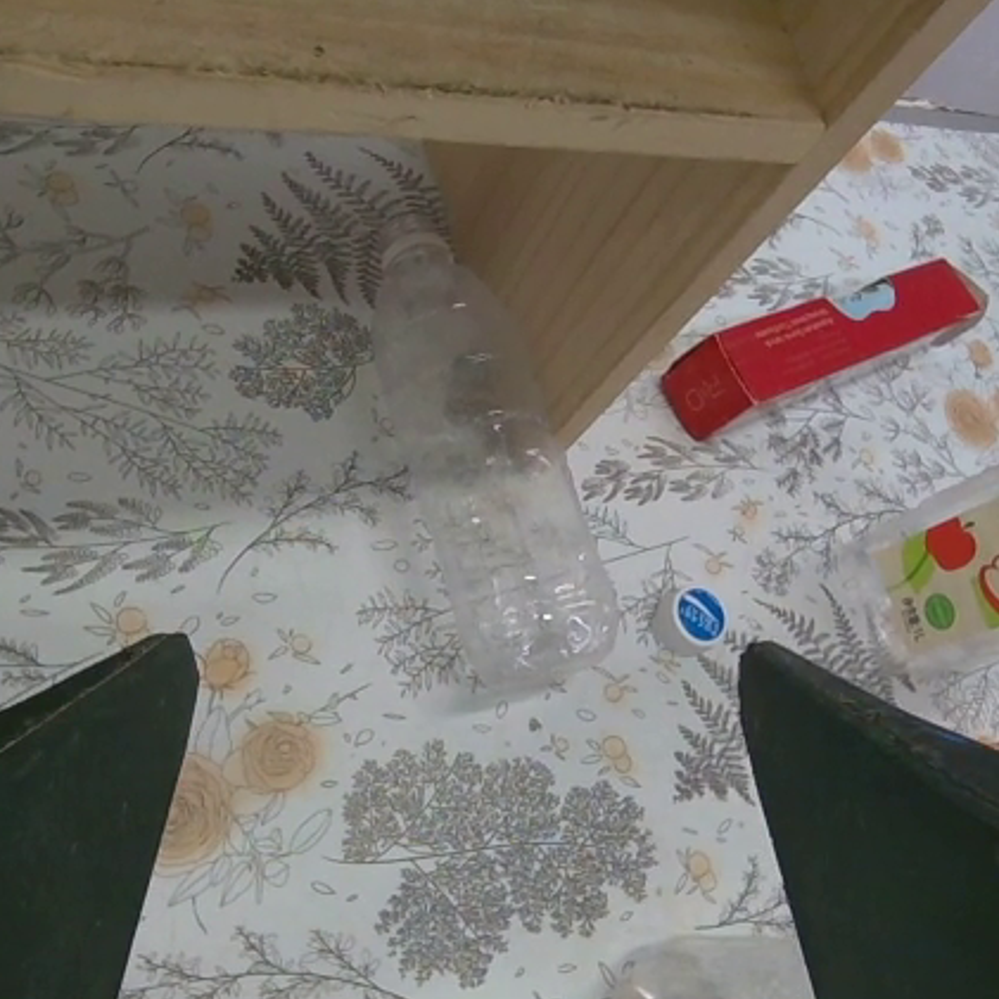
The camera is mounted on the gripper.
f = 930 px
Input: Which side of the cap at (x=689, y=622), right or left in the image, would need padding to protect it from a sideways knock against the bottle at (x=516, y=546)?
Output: left
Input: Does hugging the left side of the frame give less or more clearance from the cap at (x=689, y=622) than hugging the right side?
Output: more
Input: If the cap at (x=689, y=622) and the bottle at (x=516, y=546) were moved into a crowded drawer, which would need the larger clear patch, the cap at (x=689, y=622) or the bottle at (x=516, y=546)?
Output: the bottle
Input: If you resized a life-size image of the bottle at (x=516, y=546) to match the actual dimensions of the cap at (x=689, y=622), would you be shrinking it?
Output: yes
